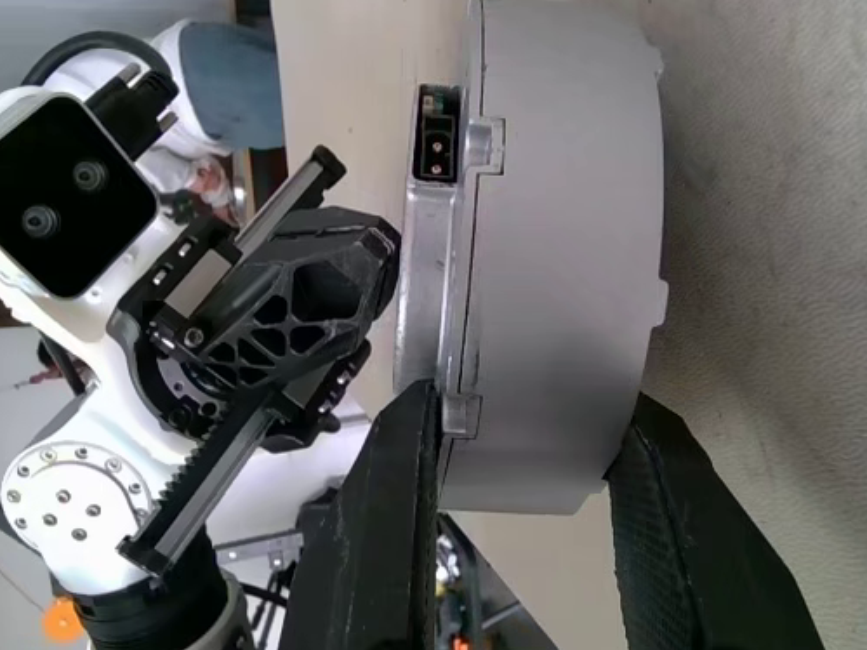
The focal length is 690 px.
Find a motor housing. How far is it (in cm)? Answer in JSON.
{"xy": [556, 230], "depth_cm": 8.1}
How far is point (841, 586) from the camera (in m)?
0.094
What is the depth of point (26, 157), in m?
0.161
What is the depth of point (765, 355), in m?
0.103
